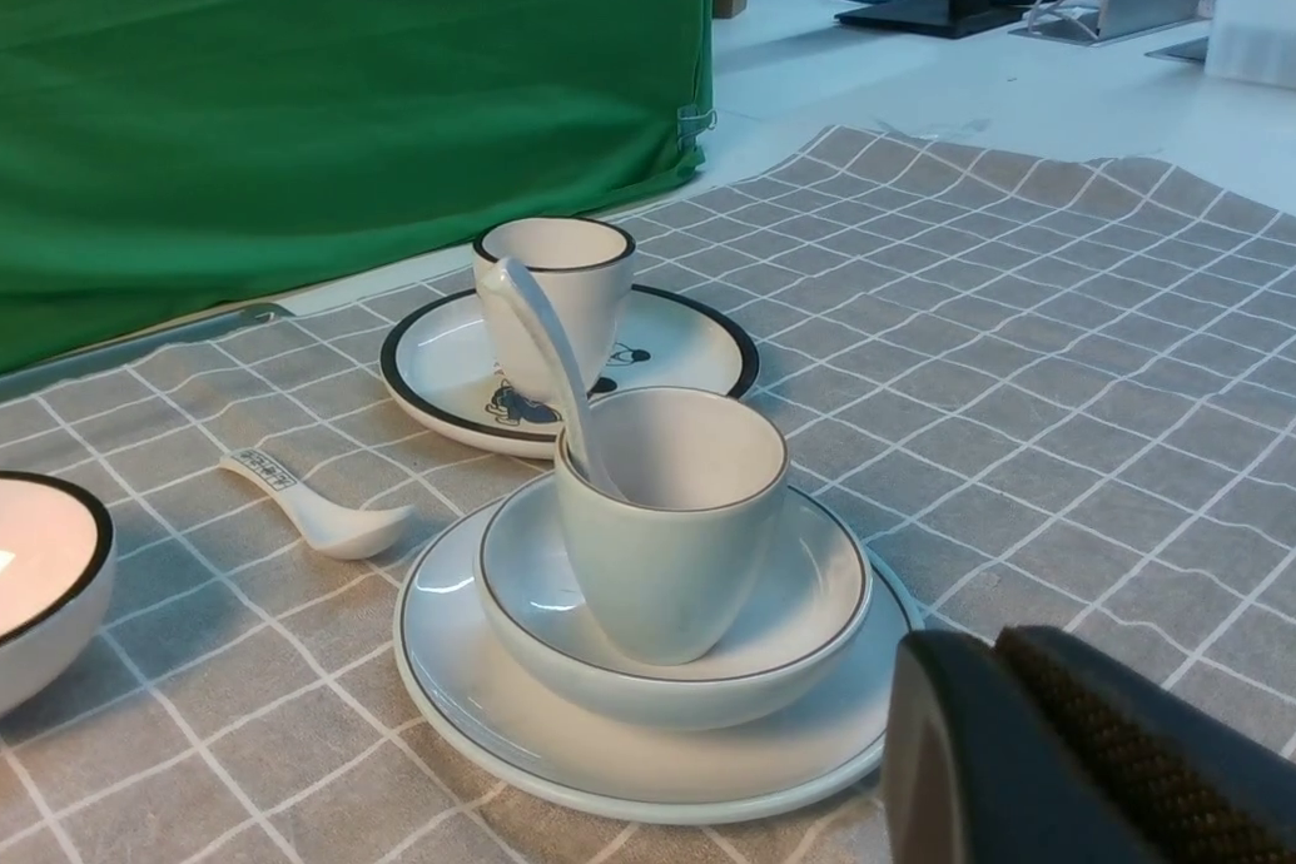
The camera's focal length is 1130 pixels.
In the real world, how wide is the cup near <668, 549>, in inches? 2.7 in
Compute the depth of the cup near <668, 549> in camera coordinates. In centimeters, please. 33.8 cm
